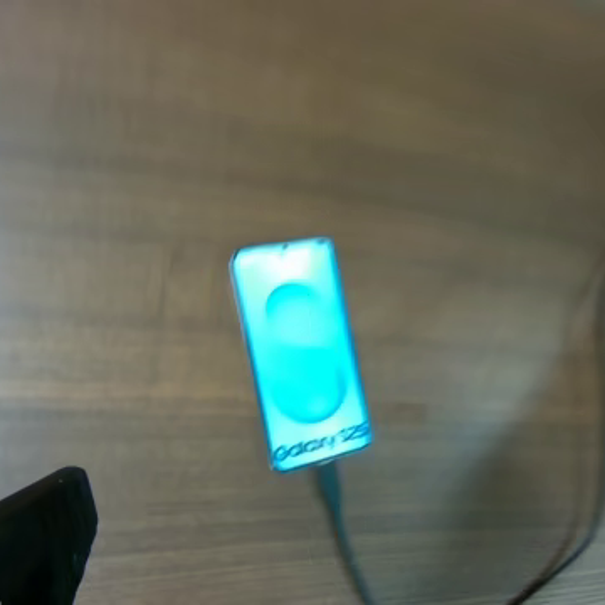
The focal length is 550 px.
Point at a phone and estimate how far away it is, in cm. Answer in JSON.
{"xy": [284, 274], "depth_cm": 36.3}
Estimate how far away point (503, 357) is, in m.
0.429
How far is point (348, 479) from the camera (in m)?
0.368
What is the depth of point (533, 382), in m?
0.437
